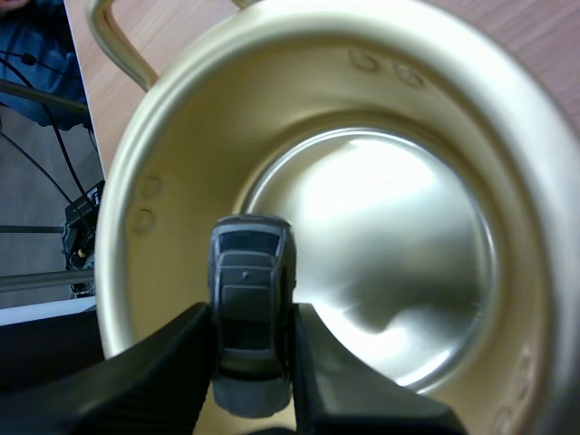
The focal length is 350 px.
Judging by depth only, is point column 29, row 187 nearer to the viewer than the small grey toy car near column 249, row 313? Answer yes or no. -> No
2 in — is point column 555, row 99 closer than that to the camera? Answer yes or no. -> No
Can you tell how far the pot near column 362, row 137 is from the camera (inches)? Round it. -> ~6 in
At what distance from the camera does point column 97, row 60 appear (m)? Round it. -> ~0.28 m
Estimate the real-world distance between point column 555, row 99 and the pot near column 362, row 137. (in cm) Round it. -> ~7 cm
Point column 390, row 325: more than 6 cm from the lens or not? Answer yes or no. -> Yes
